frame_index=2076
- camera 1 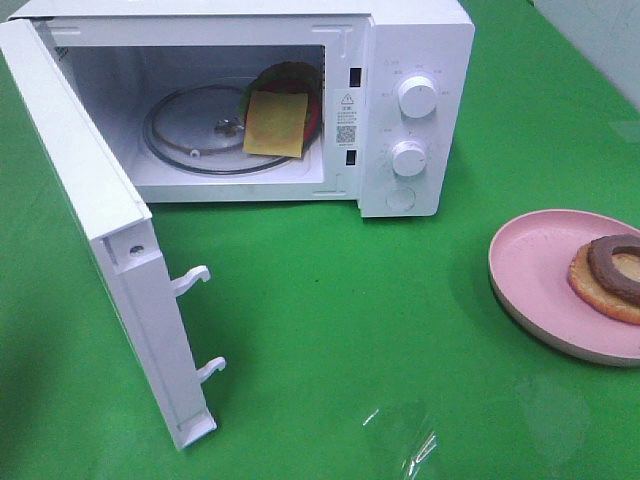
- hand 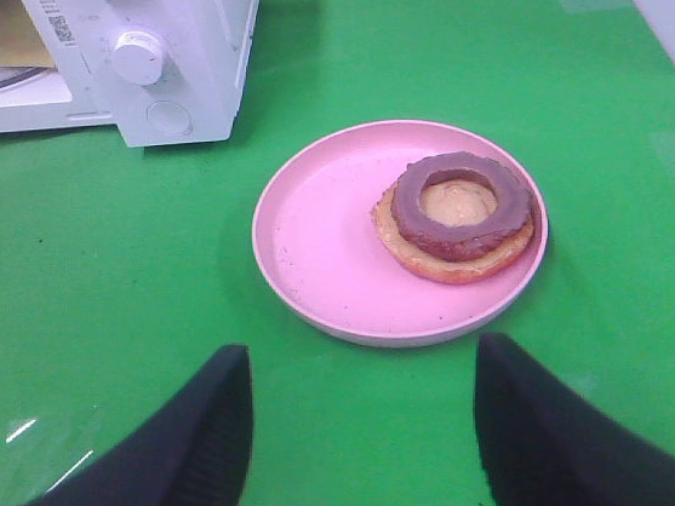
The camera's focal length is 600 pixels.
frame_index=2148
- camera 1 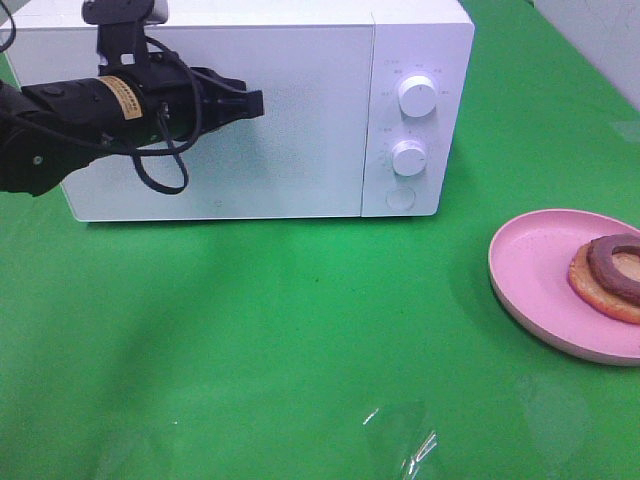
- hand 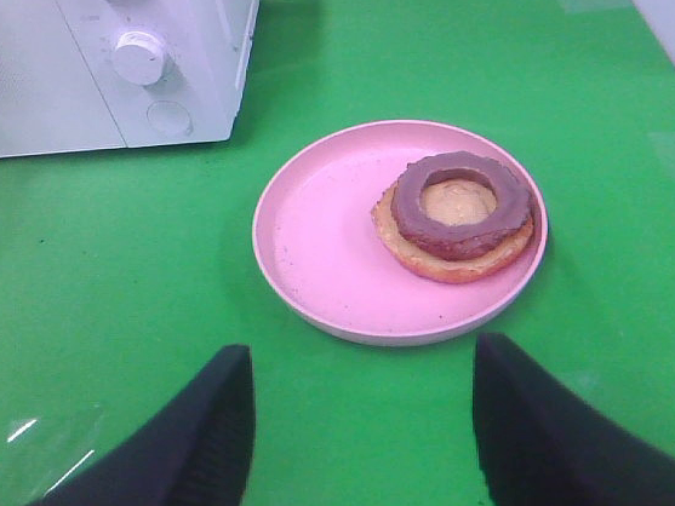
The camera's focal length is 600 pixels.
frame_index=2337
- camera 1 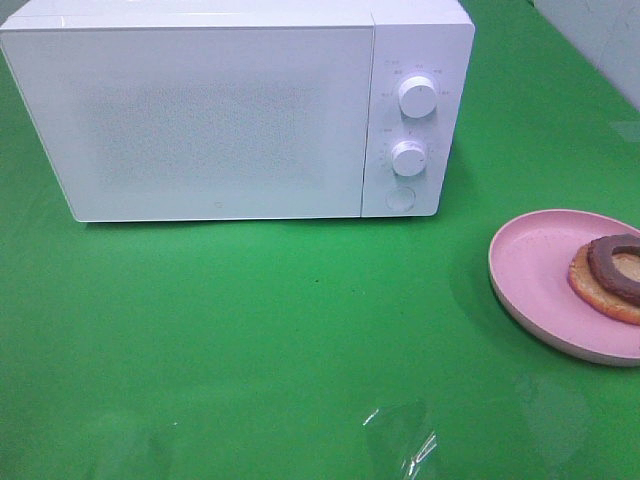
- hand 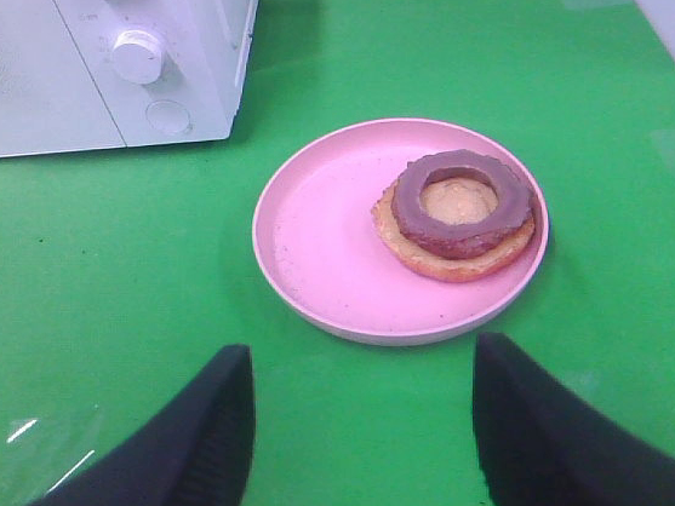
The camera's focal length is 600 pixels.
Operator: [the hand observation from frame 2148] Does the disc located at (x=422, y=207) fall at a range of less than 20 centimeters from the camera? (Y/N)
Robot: N.
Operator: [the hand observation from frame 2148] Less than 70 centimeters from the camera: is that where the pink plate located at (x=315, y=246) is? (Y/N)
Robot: Y.
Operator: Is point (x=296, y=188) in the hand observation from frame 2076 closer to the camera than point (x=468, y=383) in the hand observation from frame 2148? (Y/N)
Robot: N.
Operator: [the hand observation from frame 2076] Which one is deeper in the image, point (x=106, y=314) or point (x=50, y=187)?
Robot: Point (x=50, y=187).
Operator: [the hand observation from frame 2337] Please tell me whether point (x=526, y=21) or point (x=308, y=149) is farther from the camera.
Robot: Point (x=526, y=21).
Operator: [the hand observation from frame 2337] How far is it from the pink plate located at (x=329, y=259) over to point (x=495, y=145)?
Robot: About 16.0 centimeters.
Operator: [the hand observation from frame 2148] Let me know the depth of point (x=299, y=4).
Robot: About 68.9 centimeters.
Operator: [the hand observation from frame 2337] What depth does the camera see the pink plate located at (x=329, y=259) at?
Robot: About 45.2 centimeters.
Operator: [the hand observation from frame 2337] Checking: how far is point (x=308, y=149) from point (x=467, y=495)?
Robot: About 28.1 centimeters.
